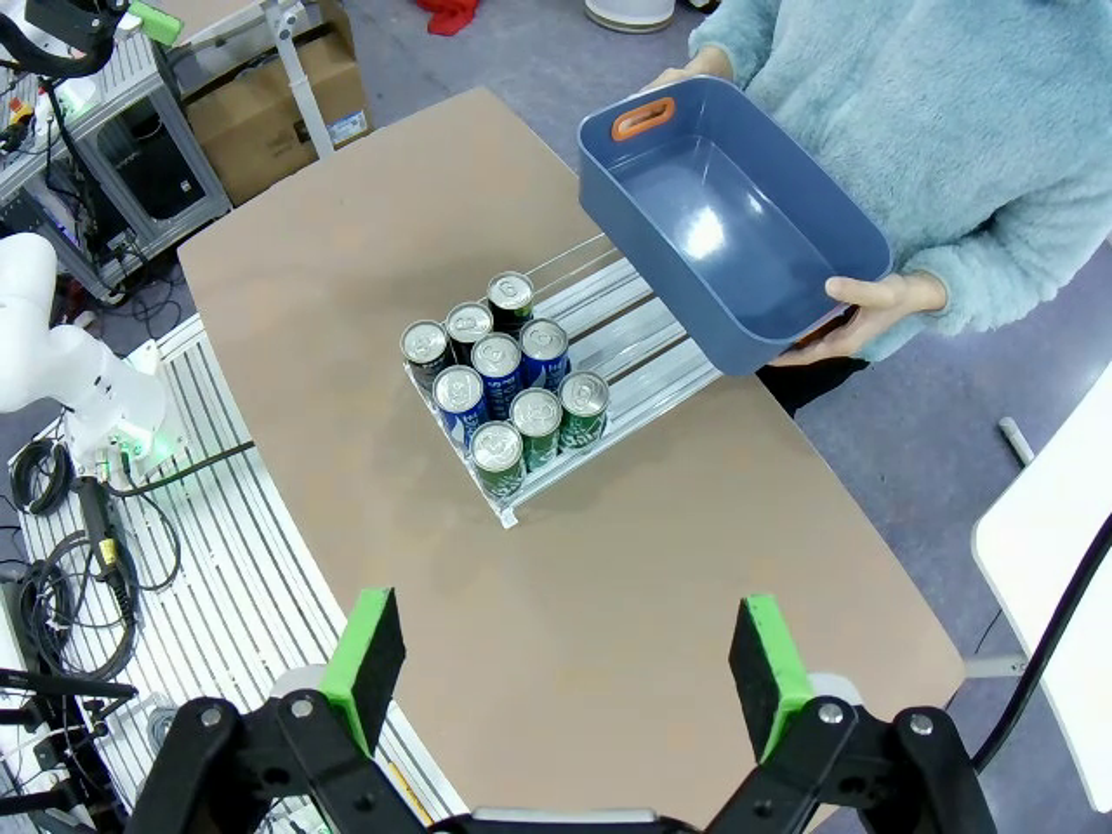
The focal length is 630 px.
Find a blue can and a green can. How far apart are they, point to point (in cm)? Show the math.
Blue can: at (457, 390), depth ≈ 62.6 cm
Green can: at (496, 443), depth ≈ 60.7 cm
Offset across the image ≈ 6.8 cm
Depth offset = 62.6 − 60.7 = 1.9 cm
Distance = √(offset across the image² + depth offset²) = √(6.8² + 1.9²) = 7.1 cm
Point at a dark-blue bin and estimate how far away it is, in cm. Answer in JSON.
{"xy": [727, 218], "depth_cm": 60.7}
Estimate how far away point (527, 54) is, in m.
2.219
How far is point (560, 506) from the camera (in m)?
0.729
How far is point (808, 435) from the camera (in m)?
1.722
